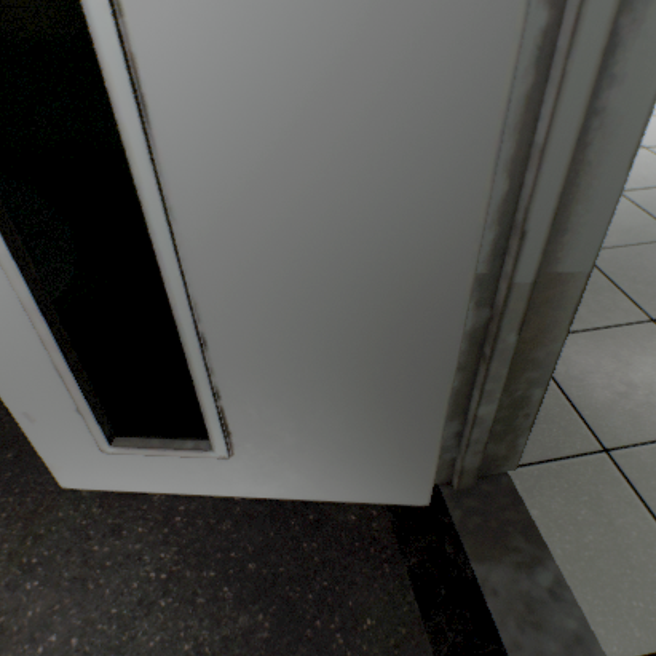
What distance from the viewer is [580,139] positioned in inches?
31.8

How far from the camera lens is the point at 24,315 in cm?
97

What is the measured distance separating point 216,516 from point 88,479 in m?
0.35

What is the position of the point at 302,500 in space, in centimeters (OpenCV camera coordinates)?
(-7, 46, 130)

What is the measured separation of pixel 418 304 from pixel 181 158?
0.44m

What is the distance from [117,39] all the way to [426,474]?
3.30 ft

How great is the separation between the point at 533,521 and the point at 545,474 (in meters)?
0.16

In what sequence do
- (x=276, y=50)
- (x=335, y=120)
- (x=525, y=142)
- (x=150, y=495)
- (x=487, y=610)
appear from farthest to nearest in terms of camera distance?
(x=150, y=495), (x=487, y=610), (x=525, y=142), (x=335, y=120), (x=276, y=50)

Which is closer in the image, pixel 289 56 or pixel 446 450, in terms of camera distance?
pixel 289 56

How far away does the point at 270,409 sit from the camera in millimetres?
1085

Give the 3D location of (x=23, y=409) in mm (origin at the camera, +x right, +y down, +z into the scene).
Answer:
(-688, 189, 1148)

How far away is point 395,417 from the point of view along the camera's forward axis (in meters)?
1.07

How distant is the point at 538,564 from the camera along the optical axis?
115 centimetres

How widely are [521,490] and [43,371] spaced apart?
1.18 meters

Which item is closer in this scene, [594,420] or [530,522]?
[530,522]

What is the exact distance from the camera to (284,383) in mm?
1033

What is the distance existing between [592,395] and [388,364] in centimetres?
94

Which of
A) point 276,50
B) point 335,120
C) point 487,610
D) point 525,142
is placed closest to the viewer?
point 276,50

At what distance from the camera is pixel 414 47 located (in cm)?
66

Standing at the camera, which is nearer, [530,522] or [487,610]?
[487,610]

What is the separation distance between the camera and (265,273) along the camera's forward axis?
87 centimetres

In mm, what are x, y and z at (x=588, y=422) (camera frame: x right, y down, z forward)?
(773, 286, 1488)

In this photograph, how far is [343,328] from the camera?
933 mm
